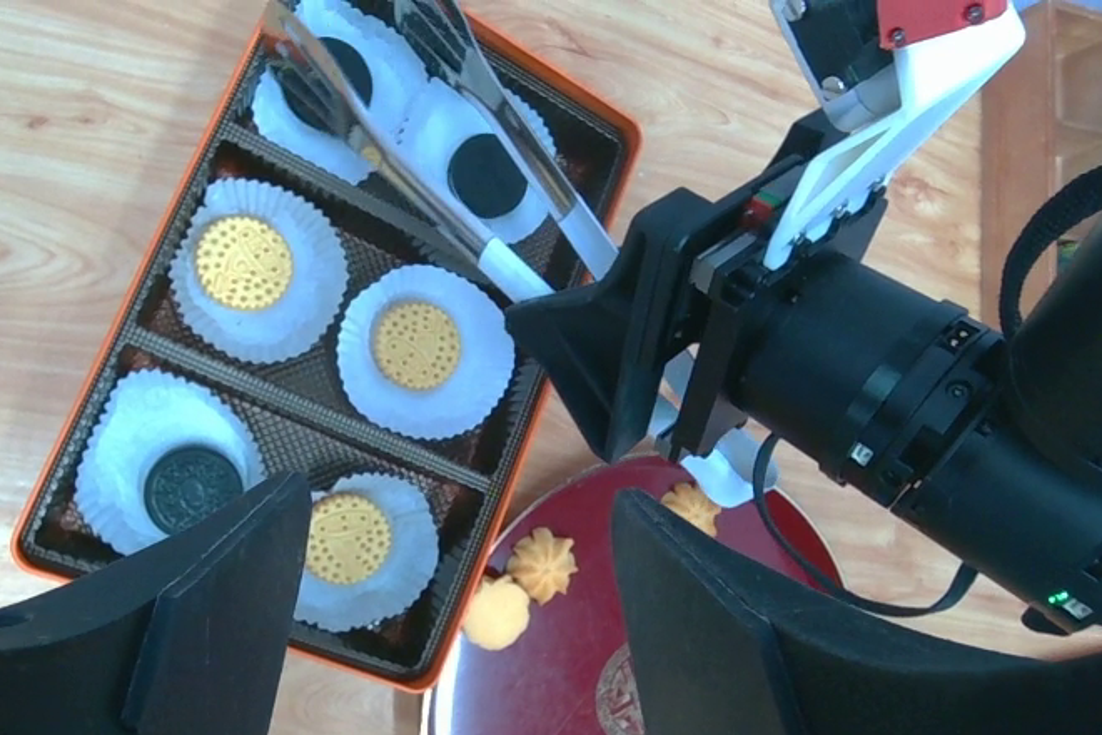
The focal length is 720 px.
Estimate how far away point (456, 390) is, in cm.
39.8
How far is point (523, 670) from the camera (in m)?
0.416
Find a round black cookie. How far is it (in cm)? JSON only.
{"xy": [194, 480], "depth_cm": 35.1}
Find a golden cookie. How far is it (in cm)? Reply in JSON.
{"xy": [242, 249], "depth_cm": 35.9}
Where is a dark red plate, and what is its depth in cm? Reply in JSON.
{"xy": [533, 727], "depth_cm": 41.8}
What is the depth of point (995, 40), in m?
0.155
